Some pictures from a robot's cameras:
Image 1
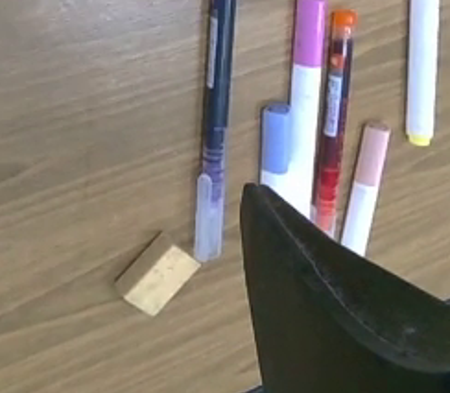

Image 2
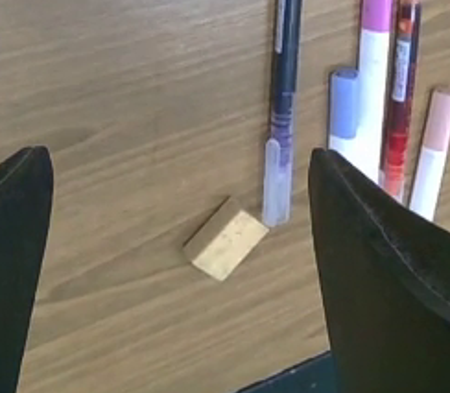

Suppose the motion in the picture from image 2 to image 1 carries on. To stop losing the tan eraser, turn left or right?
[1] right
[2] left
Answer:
[2]
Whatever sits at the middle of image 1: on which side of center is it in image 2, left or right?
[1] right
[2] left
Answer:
[1]
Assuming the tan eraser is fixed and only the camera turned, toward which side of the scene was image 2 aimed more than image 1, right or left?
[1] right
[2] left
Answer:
[2]
